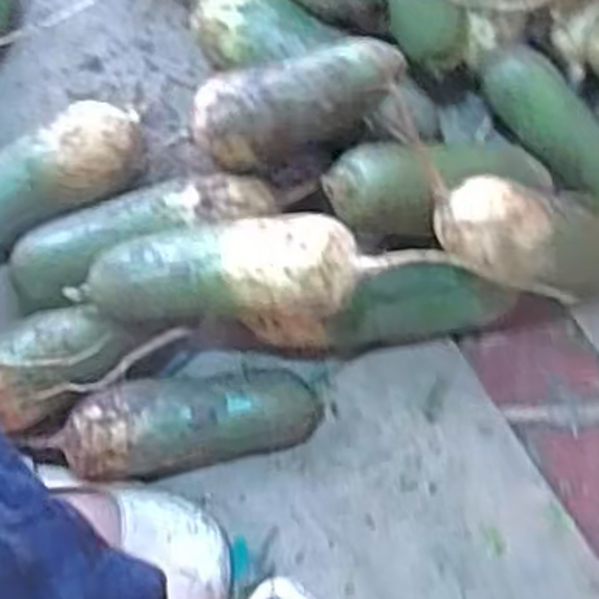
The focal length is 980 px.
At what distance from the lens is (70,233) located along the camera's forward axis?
2.179 ft

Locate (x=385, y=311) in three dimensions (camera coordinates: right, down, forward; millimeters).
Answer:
(57, 8, 644)

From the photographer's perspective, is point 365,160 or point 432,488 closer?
point 365,160

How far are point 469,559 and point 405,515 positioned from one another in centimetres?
5.0

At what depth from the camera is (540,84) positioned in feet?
2.120

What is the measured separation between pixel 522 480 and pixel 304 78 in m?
0.301

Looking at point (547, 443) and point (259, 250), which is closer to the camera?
point (259, 250)

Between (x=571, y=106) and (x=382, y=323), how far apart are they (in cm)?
19.4

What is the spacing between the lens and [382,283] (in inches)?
25.02

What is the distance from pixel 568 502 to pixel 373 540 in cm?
13.4

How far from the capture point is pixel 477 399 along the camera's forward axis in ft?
2.183

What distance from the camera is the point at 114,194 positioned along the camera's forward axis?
0.675m

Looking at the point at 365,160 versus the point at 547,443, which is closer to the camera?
the point at 365,160

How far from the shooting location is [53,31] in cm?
75.2

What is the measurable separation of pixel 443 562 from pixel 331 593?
0.076 metres

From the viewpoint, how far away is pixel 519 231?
569 mm

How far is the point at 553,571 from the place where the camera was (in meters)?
0.642

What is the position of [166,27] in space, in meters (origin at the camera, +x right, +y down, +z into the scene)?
(-0.102, -0.210, 0.748)

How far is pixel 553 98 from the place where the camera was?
25.40 inches

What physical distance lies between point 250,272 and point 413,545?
22.4 cm

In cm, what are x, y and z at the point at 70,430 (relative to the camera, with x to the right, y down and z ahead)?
(-14.8, 8.4, 64.6)
